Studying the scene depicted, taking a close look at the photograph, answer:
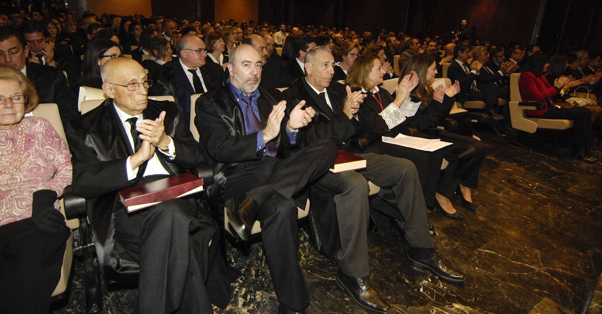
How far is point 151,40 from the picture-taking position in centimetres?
403

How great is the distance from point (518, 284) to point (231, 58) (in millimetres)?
2264

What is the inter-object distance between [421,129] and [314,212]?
1.36 meters

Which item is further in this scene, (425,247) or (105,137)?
(425,247)

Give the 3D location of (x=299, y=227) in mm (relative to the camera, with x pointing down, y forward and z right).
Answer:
(537, 2602, -11)

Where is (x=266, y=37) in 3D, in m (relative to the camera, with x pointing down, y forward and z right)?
(-1.95, 5.60, -0.57)

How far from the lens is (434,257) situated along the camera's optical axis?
2150 mm

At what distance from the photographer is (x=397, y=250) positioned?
2.41 m

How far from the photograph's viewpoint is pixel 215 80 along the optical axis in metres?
3.70

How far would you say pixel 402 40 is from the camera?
10.6m

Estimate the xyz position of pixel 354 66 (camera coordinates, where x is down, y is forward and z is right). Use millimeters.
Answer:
(-741, 2812, 439)

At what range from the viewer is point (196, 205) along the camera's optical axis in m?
1.87

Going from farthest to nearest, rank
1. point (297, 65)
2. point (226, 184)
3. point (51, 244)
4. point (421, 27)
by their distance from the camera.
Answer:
point (421, 27)
point (297, 65)
point (226, 184)
point (51, 244)

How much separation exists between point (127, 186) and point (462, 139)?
2547 mm

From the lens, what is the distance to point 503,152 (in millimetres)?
4477

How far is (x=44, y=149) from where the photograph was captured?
5.39 ft

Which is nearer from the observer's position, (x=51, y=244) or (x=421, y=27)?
(x=51, y=244)

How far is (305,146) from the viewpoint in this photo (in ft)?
6.94

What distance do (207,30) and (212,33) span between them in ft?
12.3

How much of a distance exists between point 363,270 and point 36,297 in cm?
149

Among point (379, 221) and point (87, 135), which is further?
point (379, 221)

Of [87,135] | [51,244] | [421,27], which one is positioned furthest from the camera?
[421,27]

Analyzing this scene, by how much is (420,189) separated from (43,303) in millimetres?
1987
